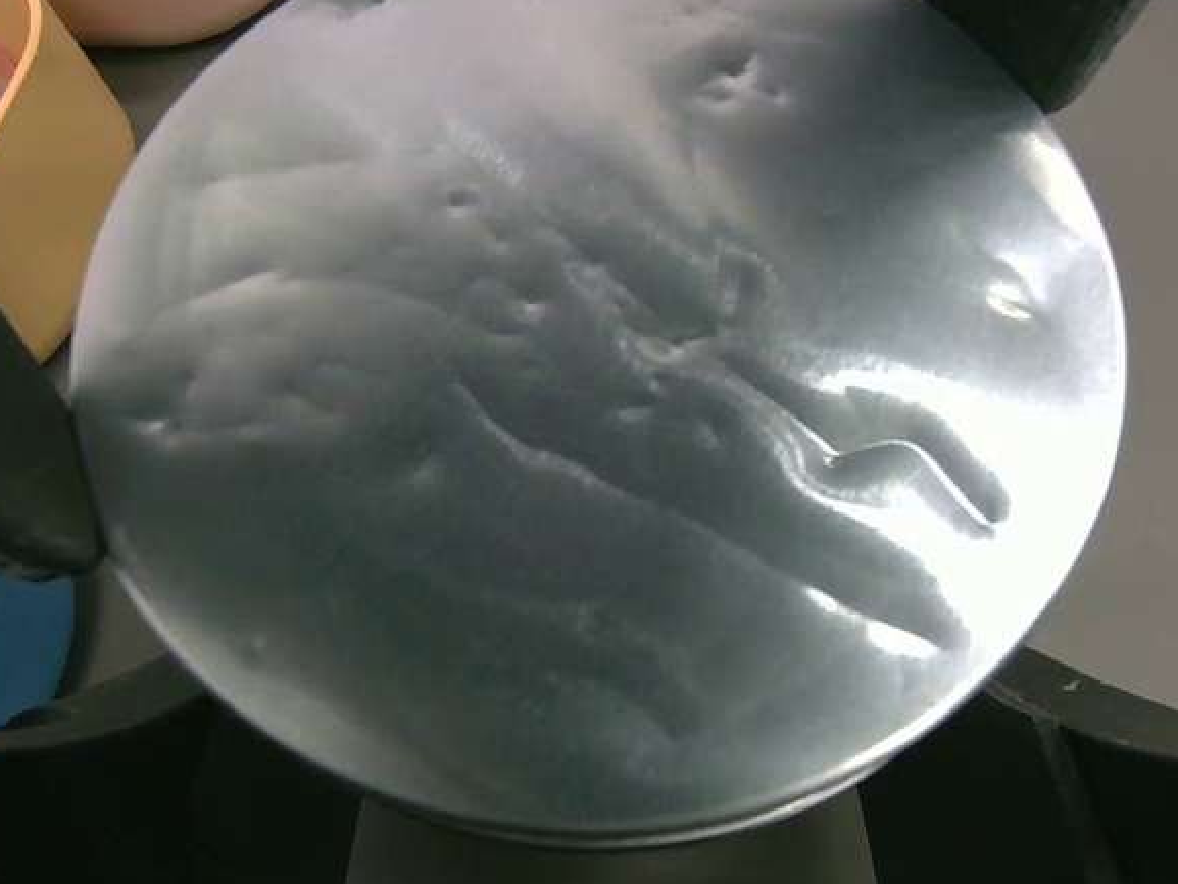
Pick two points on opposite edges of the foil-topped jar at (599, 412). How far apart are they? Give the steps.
Physical span ≈ 8.2 cm
Edge pixels: (74, 412), (1121, 412)
Span in pixels = 1121 - 74 = 1047 px
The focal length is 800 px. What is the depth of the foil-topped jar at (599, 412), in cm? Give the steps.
Distance from the camera = focal length · physical span / span in pixels = 800 · 8.2 / 1047 = 6.3 cm
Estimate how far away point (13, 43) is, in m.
0.18
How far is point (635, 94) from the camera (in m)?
0.07
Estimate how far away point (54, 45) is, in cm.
15.6
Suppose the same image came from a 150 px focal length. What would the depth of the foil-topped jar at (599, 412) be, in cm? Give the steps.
Distance from the camera = focal length · physical span / span in pixels = 150 · 8.2 / 1047 = 1.2 cm
